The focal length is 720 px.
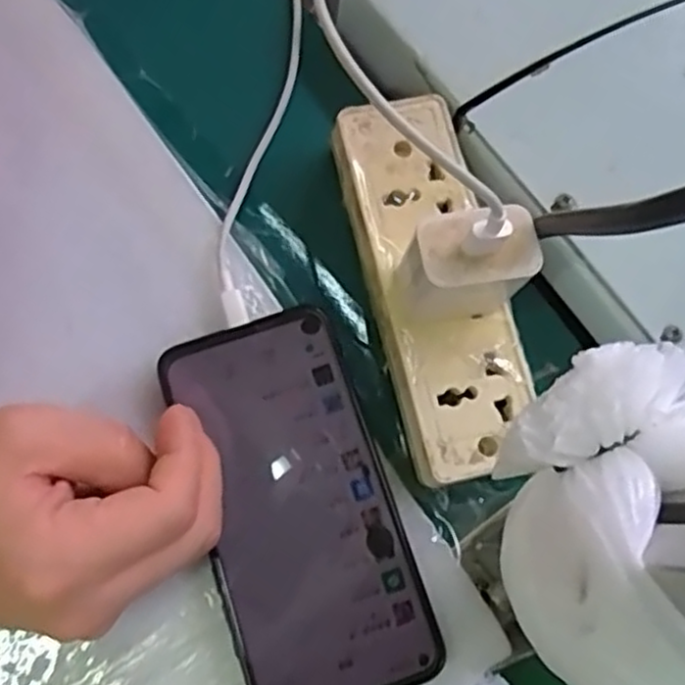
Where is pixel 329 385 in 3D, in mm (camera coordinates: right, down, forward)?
(-5, 18, 303)

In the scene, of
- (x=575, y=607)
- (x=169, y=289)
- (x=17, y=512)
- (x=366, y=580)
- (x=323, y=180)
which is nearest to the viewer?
(x=575, y=607)

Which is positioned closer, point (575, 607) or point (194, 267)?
point (575, 607)

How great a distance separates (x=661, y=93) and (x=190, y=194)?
0.229 m

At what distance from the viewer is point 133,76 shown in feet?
1.163

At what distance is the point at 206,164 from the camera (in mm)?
344

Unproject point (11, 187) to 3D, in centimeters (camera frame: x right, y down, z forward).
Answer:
(-15.2, -7.1, 32.8)

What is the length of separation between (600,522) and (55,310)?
24.3cm

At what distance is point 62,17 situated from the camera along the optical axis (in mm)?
352

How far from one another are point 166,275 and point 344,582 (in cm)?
15.1

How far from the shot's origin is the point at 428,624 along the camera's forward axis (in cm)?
28.4

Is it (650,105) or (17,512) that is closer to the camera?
(17,512)

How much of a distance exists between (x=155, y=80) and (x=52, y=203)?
0.082 metres

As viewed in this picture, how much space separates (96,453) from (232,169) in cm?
16.2

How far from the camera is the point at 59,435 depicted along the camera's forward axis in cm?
23.8

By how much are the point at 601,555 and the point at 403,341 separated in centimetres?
14.2

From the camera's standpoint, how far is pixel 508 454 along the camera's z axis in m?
0.293

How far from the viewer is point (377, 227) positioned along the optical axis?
12.22 inches

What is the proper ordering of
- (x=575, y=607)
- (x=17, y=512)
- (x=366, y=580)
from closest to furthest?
(x=575, y=607), (x=17, y=512), (x=366, y=580)

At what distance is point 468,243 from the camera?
26.0cm

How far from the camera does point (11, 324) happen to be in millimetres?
315

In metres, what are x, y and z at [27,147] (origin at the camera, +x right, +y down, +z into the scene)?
(-0.147, -0.091, 0.333)

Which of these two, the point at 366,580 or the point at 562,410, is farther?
the point at 366,580
